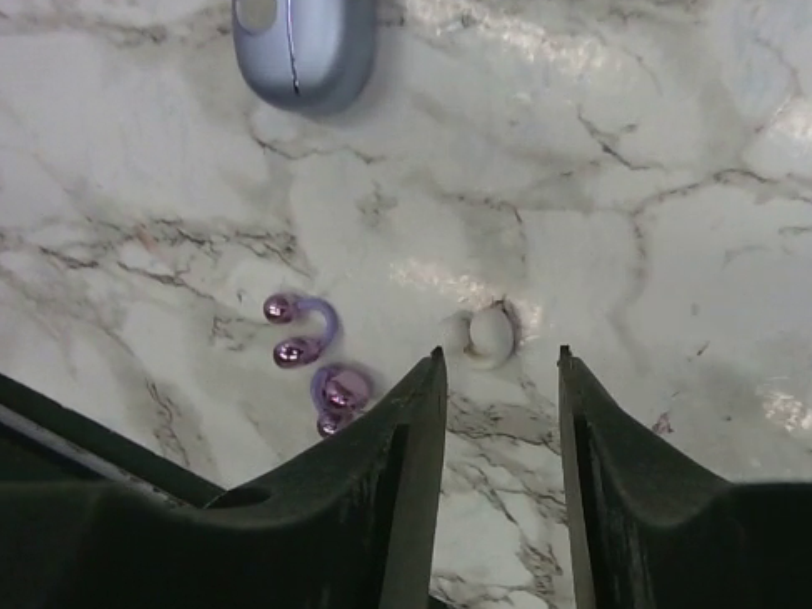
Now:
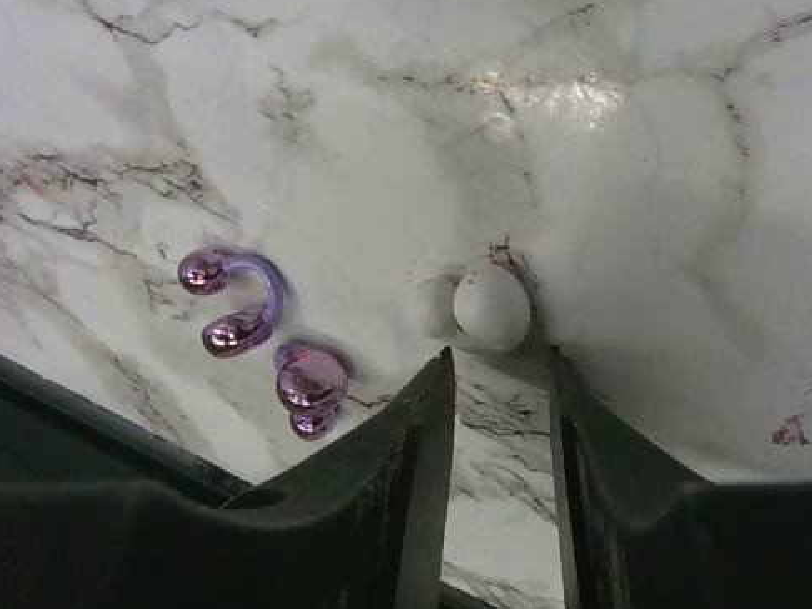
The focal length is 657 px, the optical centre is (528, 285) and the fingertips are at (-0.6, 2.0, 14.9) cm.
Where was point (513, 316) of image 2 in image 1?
[503, 341]
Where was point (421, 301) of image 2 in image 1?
[439, 334]
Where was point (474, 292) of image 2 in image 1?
[481, 327]
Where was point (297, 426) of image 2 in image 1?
[323, 428]
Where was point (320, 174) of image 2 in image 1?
[387, 249]
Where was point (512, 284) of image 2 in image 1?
[504, 324]
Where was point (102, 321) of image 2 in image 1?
[154, 351]
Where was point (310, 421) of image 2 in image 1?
[332, 424]
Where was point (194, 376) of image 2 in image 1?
[225, 399]
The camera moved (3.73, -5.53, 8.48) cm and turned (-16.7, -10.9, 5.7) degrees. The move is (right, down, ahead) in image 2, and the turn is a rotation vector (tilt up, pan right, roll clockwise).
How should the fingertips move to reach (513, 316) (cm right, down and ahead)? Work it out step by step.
Match in image 1: (503, 341)
Lens distortion: small
Corrected for the turn = (503, 341) rotated by (16.7, 10.9, -5.7) degrees = (626, 143)
Shift in y = 143 - 316 = -173 px
Pixels from centre = 143 - 285 = -142 px
Depth = (focal length * move down - pixels from centre * move ahead) / shift = (657 * (-5.53) - (-142) * 8.48) / (-173) = (-3633.21 - (-1204.16)) / (-173) = -2429.05 / (-173) = 14.0 cm
Right of the camera = (x - centre x) * depth / focal length = (513 - 528) * 14.0 / 657 = -0.3 cm
Down from the camera = (y - centre y) * depth / focal length = (316 - 285) * 14.0 / 657 = 0.7 cm
From the fingertips = (right, down, depth) - fingertips = (-0.3, 0.7, 14.0) - (-0.6, 2.0, 14.9) = (0.3, -1.3, -0.9) cm
Is that point where the fingertips would close? maybe
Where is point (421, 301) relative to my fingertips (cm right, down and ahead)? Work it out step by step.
Match in image 1: (439, 334)
Lens distortion: small
Corrected for the turn = (439, 334) rotated by (16.7, 10.9, -5.7) degrees = (560, 143)
Shift in y = 143 - 301 = -158 px
Pixels from centre = 143 - 285 = -142 px
Depth = (focal length * move down - pixels from centre * move ahead) / shift = (657 * (-5.53) - (-142) * 8.48) / (-158) = (-3633.21 - (-1204.16)) / (-158) = -2429.05 / (-158) = 15.4 cm
Right of the camera = (x - centre x) * depth / focal length = (421 - 528) * 15.4 / 657 = -2.5 cm
Down from the camera = (y - centre y) * depth / focal length = (301 - 285) * 15.4 / 657 = 0.4 cm
From the fingertips = (right, down, depth) - fingertips = (-2.5, 0.4, 15.4) - (-0.6, 2.0, 14.9) = (-1.9, -1.6, 0.5) cm
Is that point where the fingertips would close? no
